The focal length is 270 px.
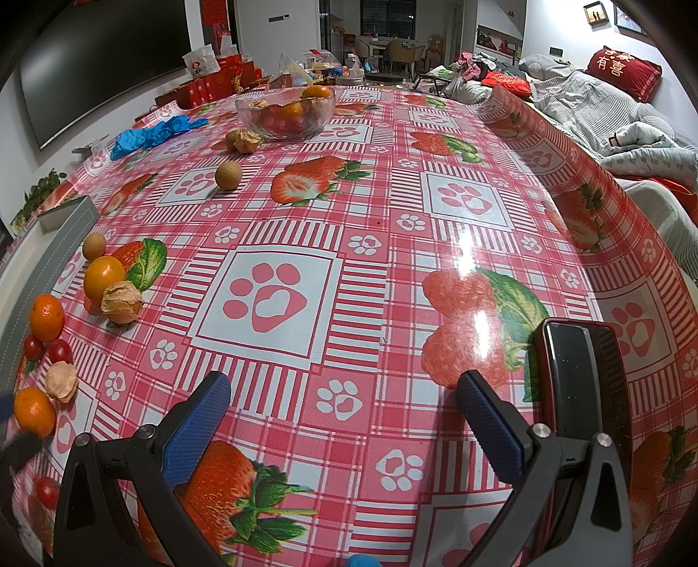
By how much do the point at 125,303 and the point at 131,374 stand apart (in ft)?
0.136

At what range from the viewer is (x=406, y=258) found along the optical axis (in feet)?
0.513

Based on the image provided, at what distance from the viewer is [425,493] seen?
0.084 meters

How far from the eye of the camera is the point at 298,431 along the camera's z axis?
0.334 ft

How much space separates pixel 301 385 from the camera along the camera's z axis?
0.114 m

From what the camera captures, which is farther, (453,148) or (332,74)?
(332,74)

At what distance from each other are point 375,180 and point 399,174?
0.084 ft

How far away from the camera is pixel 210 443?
0.313 feet

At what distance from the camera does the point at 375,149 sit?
0.816 feet

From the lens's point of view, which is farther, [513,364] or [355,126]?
[355,126]

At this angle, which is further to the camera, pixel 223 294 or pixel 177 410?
pixel 223 294

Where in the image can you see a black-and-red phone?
(583, 384)

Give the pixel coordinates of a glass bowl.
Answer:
[285,114]

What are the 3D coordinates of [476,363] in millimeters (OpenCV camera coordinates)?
(66, 32, 117)

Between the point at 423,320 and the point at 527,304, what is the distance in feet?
0.237

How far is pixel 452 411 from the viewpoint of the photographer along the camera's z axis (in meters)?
0.104

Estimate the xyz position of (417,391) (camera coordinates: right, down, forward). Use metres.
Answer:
(0.033, 0.041, 0.111)

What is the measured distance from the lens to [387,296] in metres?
0.141

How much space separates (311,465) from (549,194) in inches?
12.54

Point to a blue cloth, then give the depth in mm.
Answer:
[148,135], 356 mm
